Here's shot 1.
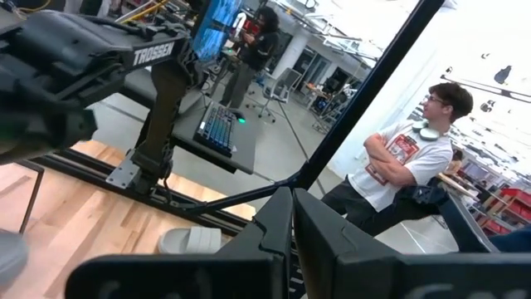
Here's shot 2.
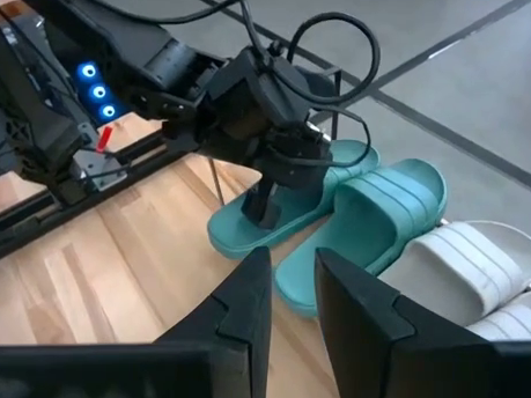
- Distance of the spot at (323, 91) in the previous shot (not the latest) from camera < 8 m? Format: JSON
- {"result": true}
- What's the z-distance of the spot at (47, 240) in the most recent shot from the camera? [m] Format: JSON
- {"result_m": 0.6}
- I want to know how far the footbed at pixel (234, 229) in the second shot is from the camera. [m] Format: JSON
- {"result_m": 0.5}
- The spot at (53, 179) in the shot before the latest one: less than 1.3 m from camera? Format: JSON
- {"result": true}
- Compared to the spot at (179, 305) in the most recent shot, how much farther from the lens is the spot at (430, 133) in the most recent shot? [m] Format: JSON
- {"result_m": 1.4}
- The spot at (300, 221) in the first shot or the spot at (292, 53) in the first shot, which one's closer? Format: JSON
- {"result": "spot at (300, 221) in the first shot"}
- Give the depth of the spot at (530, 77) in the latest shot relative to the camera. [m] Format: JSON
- {"result_m": 2.1}
